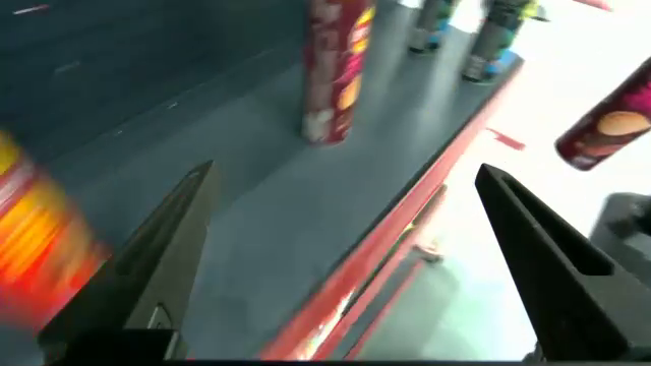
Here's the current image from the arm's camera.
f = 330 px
Relative to the camera, the surface at 483,157 sits at a depth of 0.921 m.
Measured in 3D, the distance from the surface at 475,43 to the surface at 537,231 is 0.562 m.
Measured from the camera, the surface at 153,196 is 0.396 m away.
The 3D distance between the surface at 285,211 and the surface at 483,157 comes to 0.728 m.
In the comparison between the surface at 475,43 and the surface at 285,211, the closer to the camera is the surface at 285,211.
Looking at the surface at 144,86 and the surface at 537,231, what sits nearer the lens is the surface at 537,231.
